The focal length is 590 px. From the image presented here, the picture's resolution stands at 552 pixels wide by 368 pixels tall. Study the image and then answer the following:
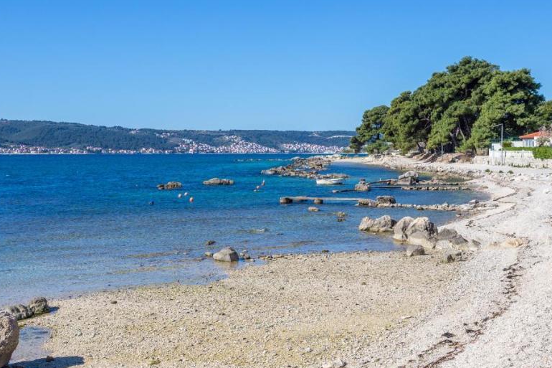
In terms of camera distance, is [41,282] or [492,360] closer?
[492,360]

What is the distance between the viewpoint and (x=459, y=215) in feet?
127

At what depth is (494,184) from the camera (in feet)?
200

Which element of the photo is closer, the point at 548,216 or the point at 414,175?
the point at 548,216

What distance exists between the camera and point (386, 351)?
12586 mm

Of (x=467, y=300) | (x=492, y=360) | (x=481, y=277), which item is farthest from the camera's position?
(x=481, y=277)

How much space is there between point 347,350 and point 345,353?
0.20 m

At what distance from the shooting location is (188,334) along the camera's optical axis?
1450cm

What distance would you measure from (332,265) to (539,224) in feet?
37.4

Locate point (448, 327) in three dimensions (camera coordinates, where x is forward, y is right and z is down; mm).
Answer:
(13748, 3991, 3323)

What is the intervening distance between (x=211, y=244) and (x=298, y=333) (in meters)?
15.8

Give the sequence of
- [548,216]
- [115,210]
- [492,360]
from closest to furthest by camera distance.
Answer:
[492,360] → [548,216] → [115,210]

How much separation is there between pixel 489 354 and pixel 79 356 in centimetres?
865

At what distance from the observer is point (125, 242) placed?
31.0 m

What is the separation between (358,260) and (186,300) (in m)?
8.70

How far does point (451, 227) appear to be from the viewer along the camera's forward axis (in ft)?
104

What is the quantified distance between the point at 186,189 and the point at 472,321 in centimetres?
5836

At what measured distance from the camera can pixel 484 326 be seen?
1347cm

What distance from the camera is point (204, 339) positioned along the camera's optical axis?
1406cm

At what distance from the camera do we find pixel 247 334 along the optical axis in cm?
1433

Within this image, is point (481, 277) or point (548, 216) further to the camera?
point (548, 216)

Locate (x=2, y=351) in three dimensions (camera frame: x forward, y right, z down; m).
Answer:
(12.19, -5.62, 3.43)

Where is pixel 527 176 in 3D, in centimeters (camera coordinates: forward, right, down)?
(6259, 2655, -82)
